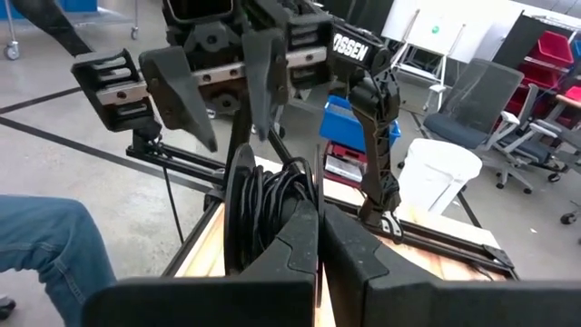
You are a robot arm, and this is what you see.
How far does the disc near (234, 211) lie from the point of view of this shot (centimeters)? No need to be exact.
11 cm
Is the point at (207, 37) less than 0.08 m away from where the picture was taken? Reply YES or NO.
NO
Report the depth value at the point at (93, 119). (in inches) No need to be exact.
87 in
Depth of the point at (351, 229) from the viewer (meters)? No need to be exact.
0.08 m
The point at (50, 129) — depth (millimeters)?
1975 mm
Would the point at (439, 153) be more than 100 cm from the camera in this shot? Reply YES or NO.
YES
